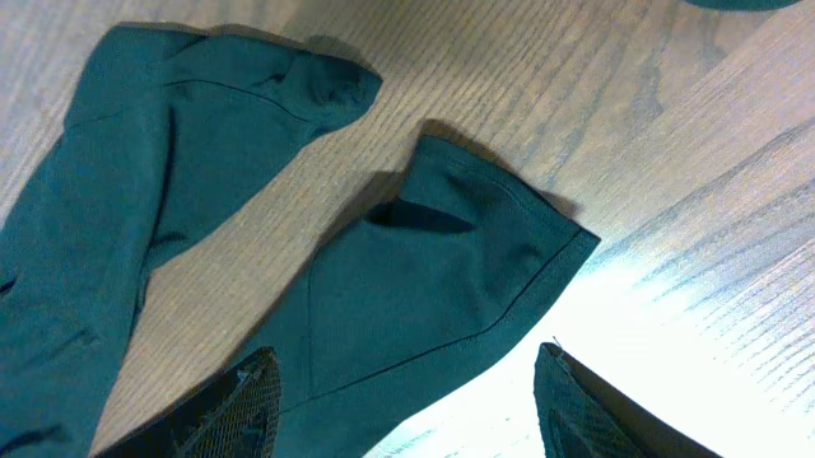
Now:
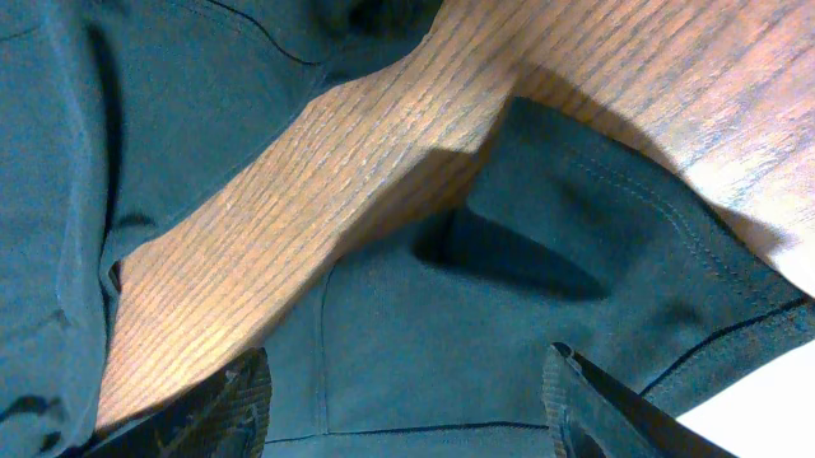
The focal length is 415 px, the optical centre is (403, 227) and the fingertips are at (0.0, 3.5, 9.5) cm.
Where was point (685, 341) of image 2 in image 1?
[532, 267]
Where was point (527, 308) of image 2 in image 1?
[438, 253]
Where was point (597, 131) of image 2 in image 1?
[469, 151]
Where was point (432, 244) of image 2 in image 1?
[381, 216]
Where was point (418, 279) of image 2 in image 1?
[373, 240]
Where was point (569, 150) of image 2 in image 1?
[451, 159]
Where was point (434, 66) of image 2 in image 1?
[377, 123]
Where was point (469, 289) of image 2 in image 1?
[403, 247]
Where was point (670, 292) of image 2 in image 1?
[517, 238]
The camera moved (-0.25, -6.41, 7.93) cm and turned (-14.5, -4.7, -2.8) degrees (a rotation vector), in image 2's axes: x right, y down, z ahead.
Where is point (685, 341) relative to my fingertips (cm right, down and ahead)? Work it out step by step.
Match in image 1: (532, 267)
Lens distortion: small
Without the rotation = (532, 267) rotated by (14.5, 4.7, 2.8) degrees = (572, 168)
Shift in y = 168 - 341 = -173 px
Pixels from centre = 168 - 227 = -59 px
Depth = (focal length * move down - pixels from centre * move ahead) / shift = (415 * (-6.41) - (-59) * 7.93) / (-173) = (-2660.15 - (-467.87)) / (-173) = -2192.28 / (-173) = 12.7 cm
Right of the camera ≈ 8.8 cm
Down from the camera ≈ 3.6 cm
From the fingertips = (right, down, depth) - fingertips = (8.8, 3.6, 12.7) - (0.0, 3.5, 9.5) = (8.8, 0.1, 3.2) cm
Would the fingertips close on that exact spot? no
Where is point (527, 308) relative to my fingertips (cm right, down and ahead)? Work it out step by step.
Match in image 1: (438, 253)
Lens distortion: small
Without the rotation = (438, 253) rotated by (14.5, 4.7, 2.8) degrees = (475, 149)
Shift in y = 149 - 308 = -159 px
Pixels from centre = 149 - 227 = -78 px
Depth = (focal length * move down - pixels from centre * move ahead) / shift = (415 * (-6.41) - (-78) * 7.93) / (-159) = (-2660.15 - (-618.54)) / (-159) = -2041.61 / (-159) = 12.8 cm
Right of the camera = (x - centre x) * depth / focal length = (527 - 403) * 12.8 / 415 = 3.8 cm
Down from the camera = (y - centre y) * depth / focal length = (308 - 227) * 12.8 / 415 = 2.5 cm
From the fingertips = (right, down, depth) - fingertips = (3.8, 2.5, 12.8) - (0.0, 3.5, 9.5) = (3.8, -1.0, 3.3) cm
Would the fingertips close on that exact spot? no
